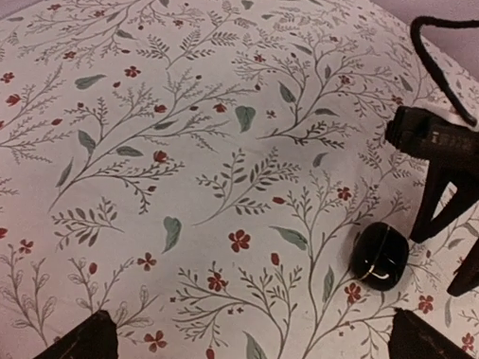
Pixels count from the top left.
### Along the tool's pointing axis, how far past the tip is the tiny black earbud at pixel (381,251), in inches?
About 4.5 in along the axis.

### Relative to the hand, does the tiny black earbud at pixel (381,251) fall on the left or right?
Right, judging by the image.

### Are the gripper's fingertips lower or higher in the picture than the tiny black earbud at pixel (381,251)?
The gripper's fingertips are lower in the picture.

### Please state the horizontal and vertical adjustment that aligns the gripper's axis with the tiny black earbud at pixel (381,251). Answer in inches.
The gripper should go 3.8 in right and 2.6 in down.

